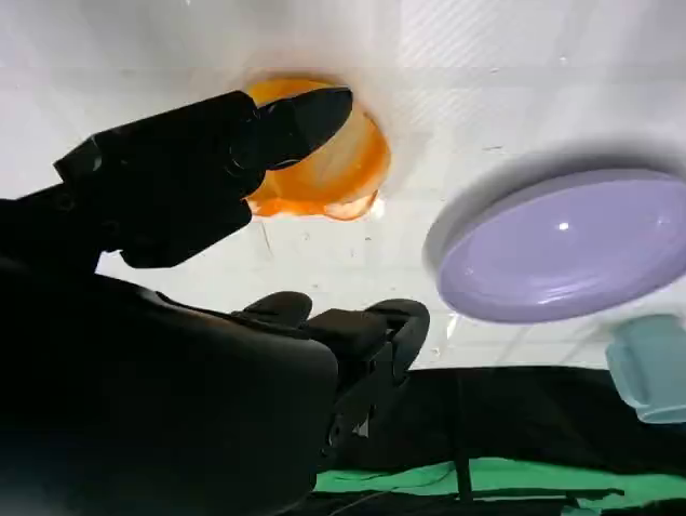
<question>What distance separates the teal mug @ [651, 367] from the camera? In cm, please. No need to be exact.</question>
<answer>43</answer>
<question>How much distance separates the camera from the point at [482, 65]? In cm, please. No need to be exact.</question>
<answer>21</answer>
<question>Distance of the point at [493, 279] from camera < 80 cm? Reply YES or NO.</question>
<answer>YES</answer>
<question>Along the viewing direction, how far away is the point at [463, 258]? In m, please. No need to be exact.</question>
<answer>0.34</answer>
